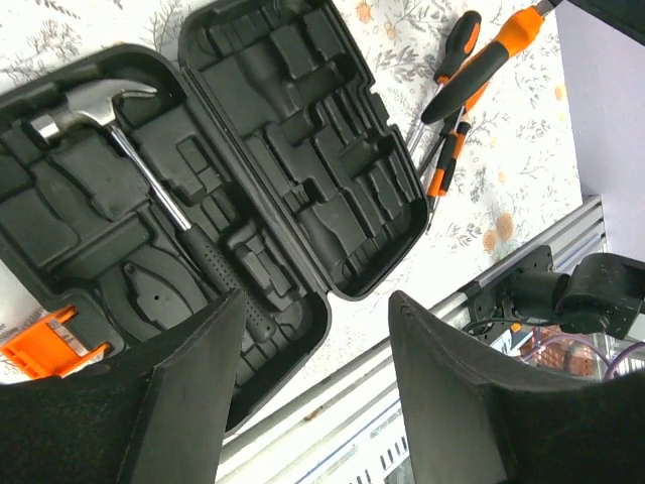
In this image, is the spot at pixel x=91, y=203 over 5 in away from the camera?
A: Yes
B: No
A
More than 50 in between the camera and the spot at pixel x=604, y=67?
A: Yes
B: No
B
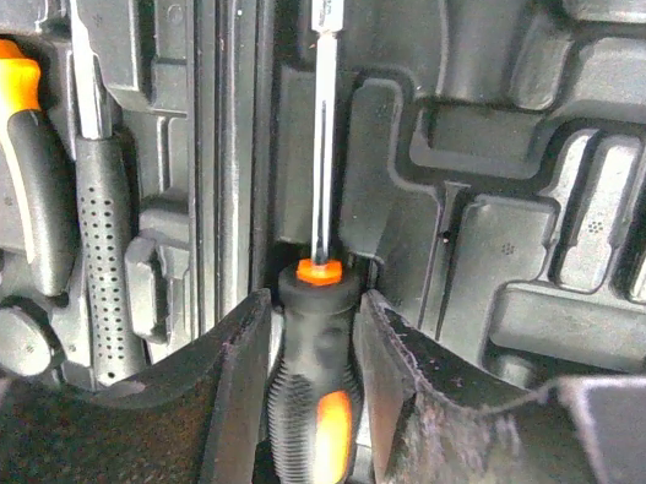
In this image, is the spot at pixel x=146, y=304 over 14 in away from the camera?
A: Yes
B: No
B
More than 12 in between the camera and the spot at pixel x=372, y=65?
A: No
B: Yes
A
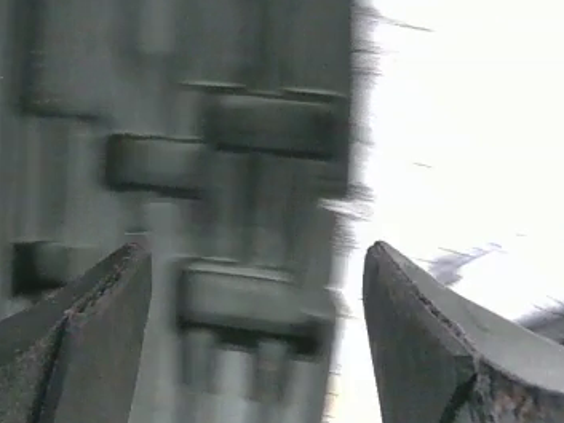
In this image, is the spot at pixel x=237, y=181 over 20 in away from the camera?
A: Yes
B: No
B
More than 2.7 in between the camera and the spot at pixel x=127, y=286?
A: Yes
B: No
A
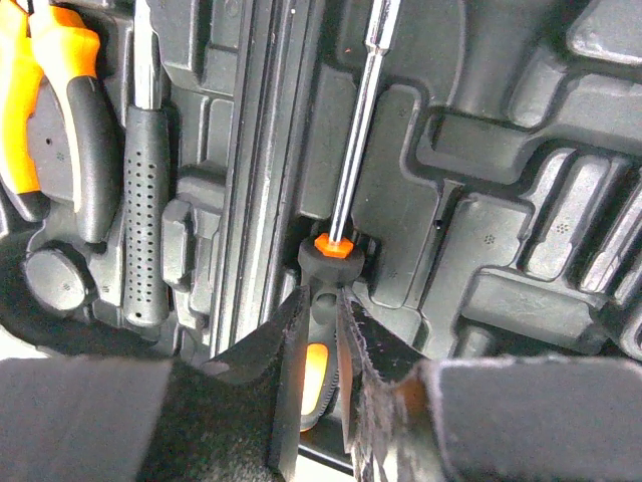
In this image, is the spot at pixel x=144, y=348 over 5 in away from the camera?
A: Yes
B: No
A
More than 2 in between the camera and the spot at pixel x=175, y=27?
A: Yes
B: No
A
